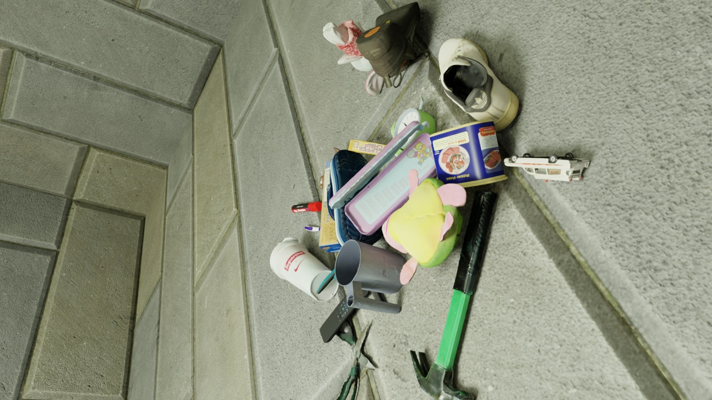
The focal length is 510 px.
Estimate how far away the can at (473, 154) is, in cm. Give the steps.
Edge pixels: (435, 164), (499, 148)
True size parallel to the image plane ≈ 10.3 cm
Apparent size = √((499 - 435)² + (164 - 148)²) = 66 px
Distance = focal length · true size / apparent size = 510 · 10.3 / 66 = 79.6 cm
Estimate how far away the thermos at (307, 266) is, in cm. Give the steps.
Edge pixels: (276, 245), (332, 297)
True size parallel to the image plane ≈ 17.6 cm
Apparent size = √((332 - 276)² + (297 - 245)²) = 76 px
Distance = focal length · true size / apparent size = 510 · 17.6 / 76 = 118.1 cm
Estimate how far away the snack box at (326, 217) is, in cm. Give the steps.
Edge pixels: (330, 161), (330, 252)
True size parallel to the image plane ≈ 20.2 cm
Apparent size = 252 - 161 = 91 px
Distance = focal length · true size / apparent size = 510 · 20.2 / 91 = 113.2 cm
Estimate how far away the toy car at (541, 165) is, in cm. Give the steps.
Edge pixels: (503, 164), (590, 164)
True size parallel to the image plane ≈ 11.7 cm
Apparent size = 590 - 503 = 87 px
Distance = focal length · true size / apparent size = 510 · 11.7 / 87 = 68.6 cm
